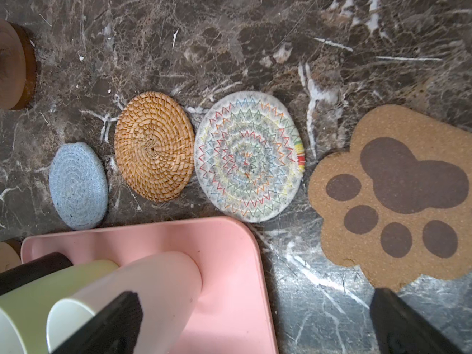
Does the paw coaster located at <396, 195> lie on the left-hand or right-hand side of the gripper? Right, as far as I can tell.
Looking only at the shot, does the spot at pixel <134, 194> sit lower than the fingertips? No.
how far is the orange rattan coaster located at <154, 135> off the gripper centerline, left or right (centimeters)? That's 10.6 cm left.
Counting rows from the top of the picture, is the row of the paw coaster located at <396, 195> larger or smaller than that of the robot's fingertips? The row number is smaller for the paw coaster located at <396, 195>.
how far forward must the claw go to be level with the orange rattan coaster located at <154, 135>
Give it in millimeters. Roughly 173 mm ahead of the tips.
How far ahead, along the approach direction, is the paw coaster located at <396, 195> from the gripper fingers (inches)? 3.3 in from the fingertips.
